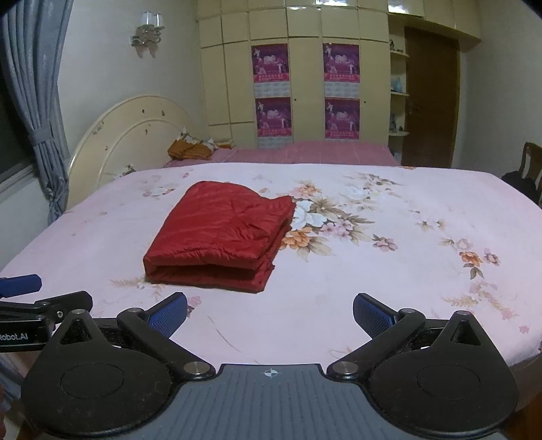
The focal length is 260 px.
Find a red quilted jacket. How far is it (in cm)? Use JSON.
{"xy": [221, 237], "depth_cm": 45.1}
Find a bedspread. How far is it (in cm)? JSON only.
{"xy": [435, 242], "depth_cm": 45.9}
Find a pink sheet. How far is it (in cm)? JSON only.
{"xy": [311, 152], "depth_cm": 208.3}
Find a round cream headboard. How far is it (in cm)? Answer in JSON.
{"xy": [136, 132], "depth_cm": 152.5}
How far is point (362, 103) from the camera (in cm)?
243.7
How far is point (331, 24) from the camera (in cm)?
196.0
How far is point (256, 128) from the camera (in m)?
2.784
